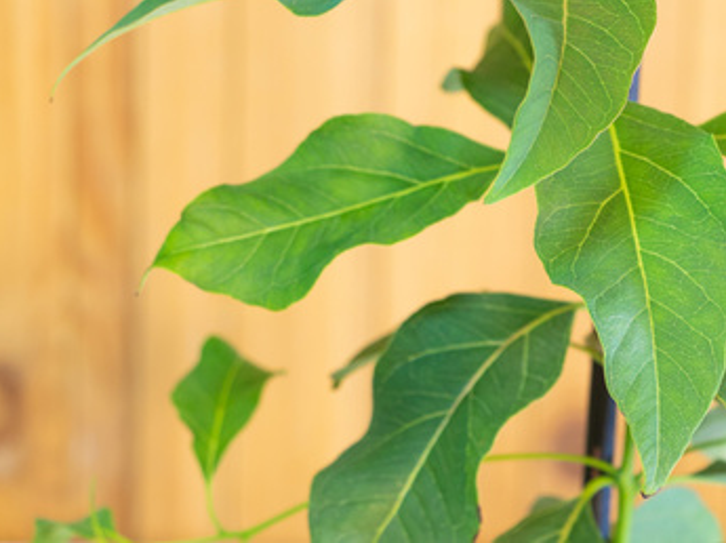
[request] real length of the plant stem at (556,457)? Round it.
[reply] My estimate is 5 centimetres.
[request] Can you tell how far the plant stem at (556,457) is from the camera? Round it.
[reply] That's 63 centimetres.
